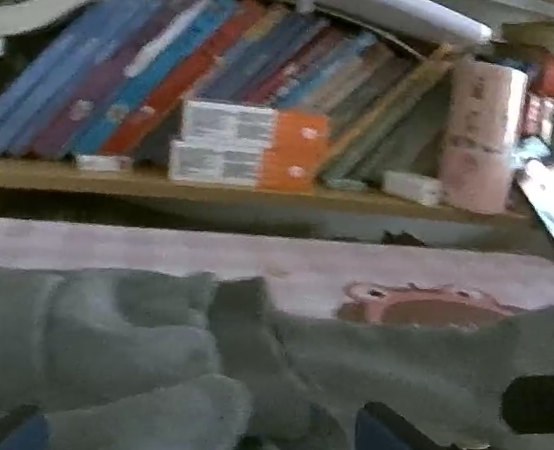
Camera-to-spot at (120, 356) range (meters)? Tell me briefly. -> About 0.210 metres.
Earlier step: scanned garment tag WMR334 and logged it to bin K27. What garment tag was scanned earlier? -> WMR334
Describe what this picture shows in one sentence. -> A crumpled grey cloth lies in front of a shelf holding a row of leaning books, two stacked white and orange boxes and a pink cylinder.
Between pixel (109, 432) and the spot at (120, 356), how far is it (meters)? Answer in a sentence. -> That's roughly 0.040 metres.
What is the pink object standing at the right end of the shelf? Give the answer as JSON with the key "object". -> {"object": "pink cylindrical container"}
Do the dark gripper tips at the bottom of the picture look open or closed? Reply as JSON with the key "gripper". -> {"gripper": "open"}
